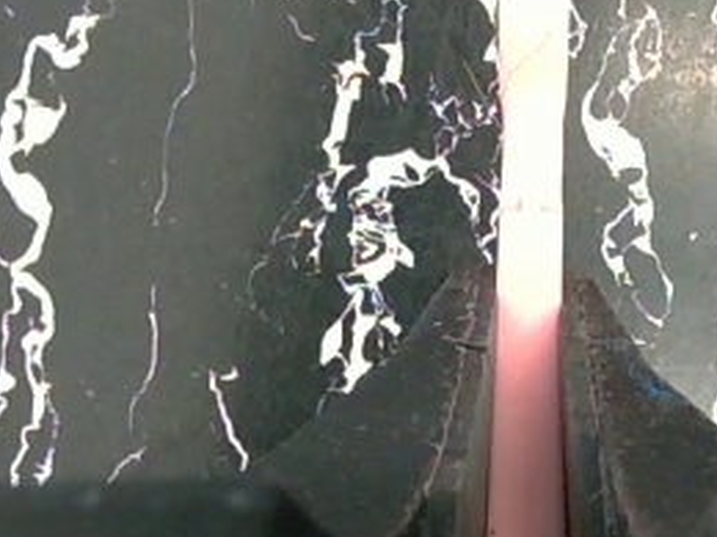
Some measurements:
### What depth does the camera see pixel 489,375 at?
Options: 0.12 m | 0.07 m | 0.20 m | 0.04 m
0.12 m

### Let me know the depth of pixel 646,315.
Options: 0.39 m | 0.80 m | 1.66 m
0.39 m

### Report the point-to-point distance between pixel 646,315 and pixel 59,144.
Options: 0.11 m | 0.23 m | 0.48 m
0.23 m

